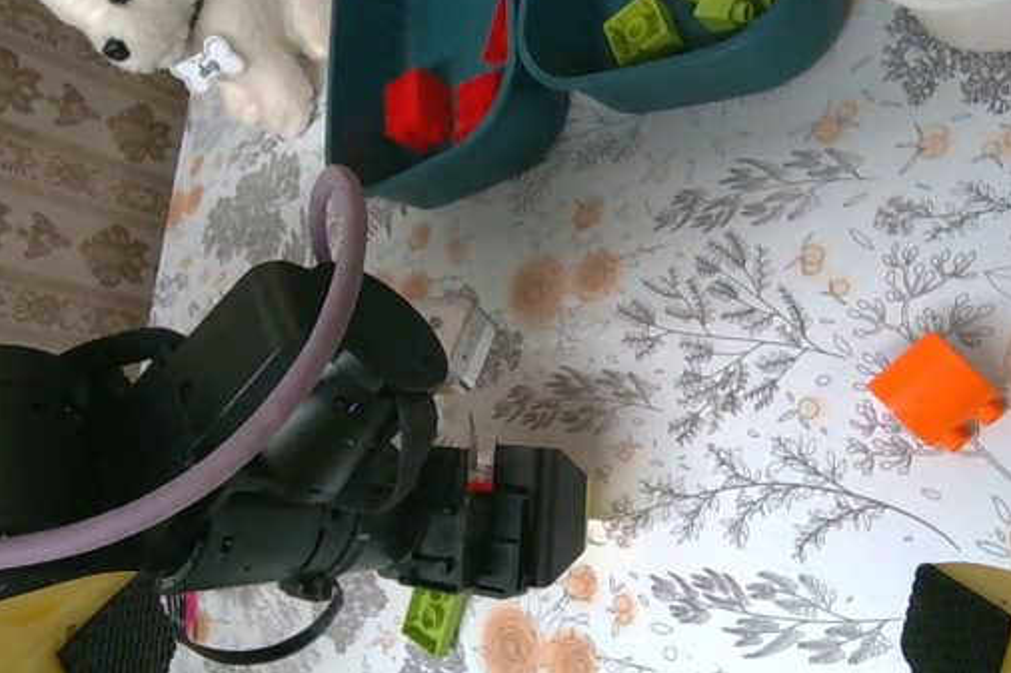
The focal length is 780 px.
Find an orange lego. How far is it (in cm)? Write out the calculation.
Location: (934, 392)
Edges: (907, 427), (969, 365)
Span in pixels = √((969 − 907)² + (427 − 365)²) = 88 px
True span ≈ 3.2 cm
Distance = focal length × true span ÷ span in pixels = 780 × 3.2 ÷ 88 = 28.4 cm
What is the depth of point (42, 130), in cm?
77.9
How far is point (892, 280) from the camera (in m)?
0.329
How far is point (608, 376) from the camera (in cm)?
41.1
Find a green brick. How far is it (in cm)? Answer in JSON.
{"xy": [432, 618], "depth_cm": 44.0}
